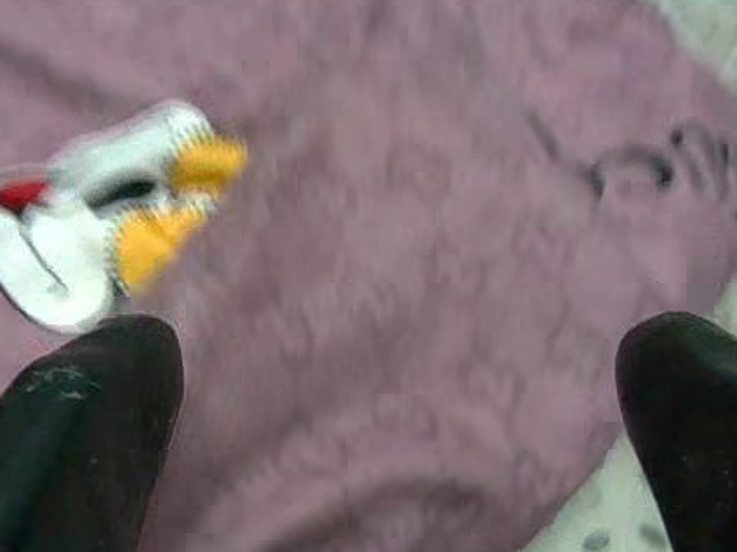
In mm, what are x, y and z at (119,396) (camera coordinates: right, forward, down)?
(-27, 76, 13)

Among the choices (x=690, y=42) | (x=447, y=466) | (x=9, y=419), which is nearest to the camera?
(x=9, y=419)

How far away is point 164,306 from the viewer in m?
0.180

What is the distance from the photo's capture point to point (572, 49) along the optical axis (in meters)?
0.299

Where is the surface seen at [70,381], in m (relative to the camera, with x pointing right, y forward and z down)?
(-0.030, 0.071, 0.011)

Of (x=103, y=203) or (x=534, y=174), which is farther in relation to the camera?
(x=534, y=174)

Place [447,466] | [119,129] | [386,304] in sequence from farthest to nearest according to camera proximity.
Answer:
1. [119,129]
2. [386,304]
3. [447,466]

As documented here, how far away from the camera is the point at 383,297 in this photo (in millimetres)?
192

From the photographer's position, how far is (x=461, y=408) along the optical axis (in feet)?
0.575

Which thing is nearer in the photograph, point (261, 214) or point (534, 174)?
point (261, 214)

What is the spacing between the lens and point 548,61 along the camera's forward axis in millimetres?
291

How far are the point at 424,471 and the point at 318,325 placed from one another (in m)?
0.047

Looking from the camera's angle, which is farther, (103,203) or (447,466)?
(103,203)

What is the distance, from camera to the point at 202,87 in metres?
0.249

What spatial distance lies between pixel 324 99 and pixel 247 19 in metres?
0.055

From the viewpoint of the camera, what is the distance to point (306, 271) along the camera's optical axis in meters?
0.193

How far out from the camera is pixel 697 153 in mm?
263

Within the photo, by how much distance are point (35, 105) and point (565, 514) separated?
20.5 cm

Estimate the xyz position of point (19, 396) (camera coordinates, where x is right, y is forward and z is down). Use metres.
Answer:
(-0.035, 0.069, 0.012)

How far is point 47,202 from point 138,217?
2.7 centimetres

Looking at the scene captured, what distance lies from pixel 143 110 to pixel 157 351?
0.163 m

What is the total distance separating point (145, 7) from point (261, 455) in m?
0.194

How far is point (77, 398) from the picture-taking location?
0.225ft
